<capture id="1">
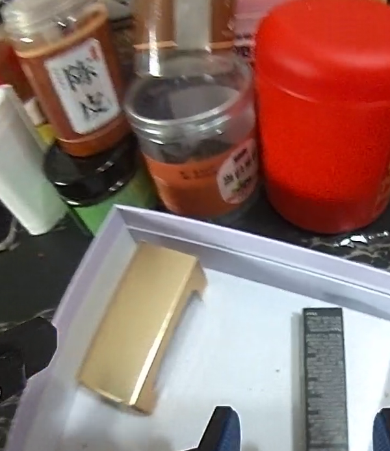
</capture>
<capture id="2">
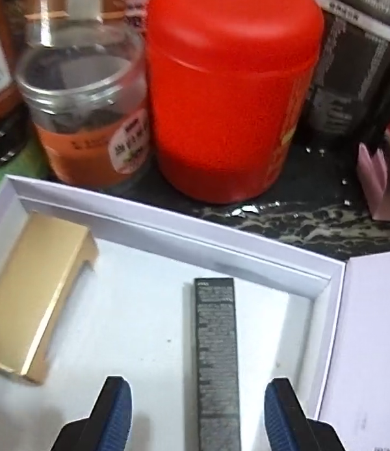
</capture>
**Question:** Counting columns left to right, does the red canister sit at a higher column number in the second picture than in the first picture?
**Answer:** No.

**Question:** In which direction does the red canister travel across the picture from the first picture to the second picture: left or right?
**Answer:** Left.

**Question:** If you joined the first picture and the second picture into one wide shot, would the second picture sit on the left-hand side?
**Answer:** No.

